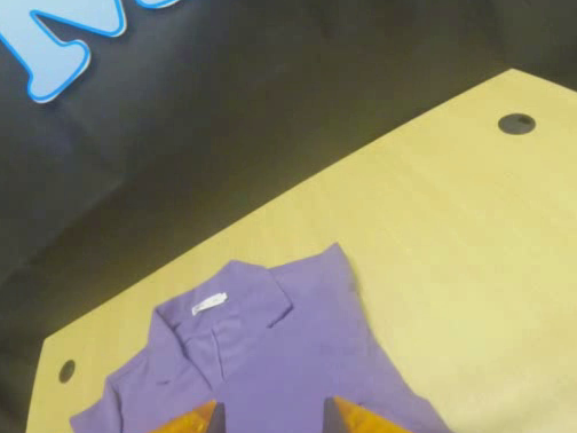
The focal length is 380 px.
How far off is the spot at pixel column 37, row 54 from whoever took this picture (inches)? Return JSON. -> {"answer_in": 15.1}
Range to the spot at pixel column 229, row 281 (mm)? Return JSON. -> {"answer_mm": 496}
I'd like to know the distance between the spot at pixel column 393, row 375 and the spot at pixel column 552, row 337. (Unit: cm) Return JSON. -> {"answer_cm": 15.4}
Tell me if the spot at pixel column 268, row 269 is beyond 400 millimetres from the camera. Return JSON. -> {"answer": true}
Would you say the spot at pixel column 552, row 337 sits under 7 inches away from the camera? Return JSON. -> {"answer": false}
